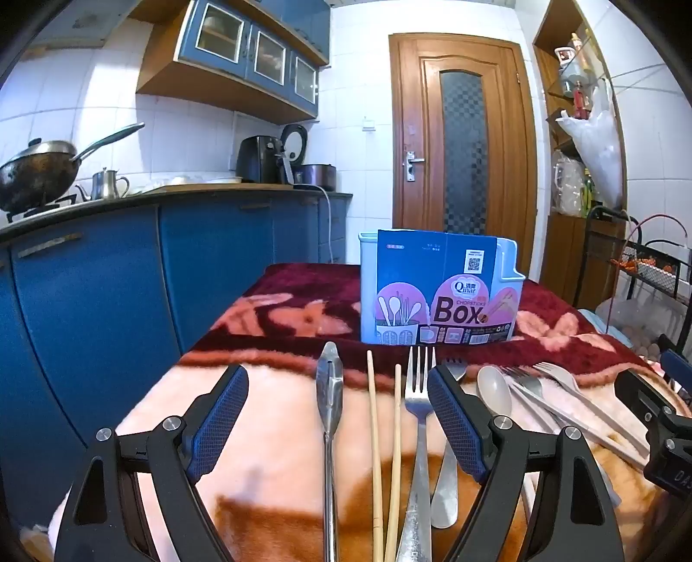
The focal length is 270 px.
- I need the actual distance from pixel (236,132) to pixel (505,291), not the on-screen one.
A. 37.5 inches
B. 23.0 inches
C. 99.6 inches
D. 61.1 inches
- D
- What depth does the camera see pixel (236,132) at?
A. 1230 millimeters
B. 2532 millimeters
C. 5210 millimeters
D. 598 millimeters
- A
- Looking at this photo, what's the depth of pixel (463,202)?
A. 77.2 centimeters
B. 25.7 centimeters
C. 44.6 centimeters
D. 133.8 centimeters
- D
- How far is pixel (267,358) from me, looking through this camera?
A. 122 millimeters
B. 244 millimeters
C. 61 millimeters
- B
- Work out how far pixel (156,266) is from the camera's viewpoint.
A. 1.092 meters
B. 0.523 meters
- B
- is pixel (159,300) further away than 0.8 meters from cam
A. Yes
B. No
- B
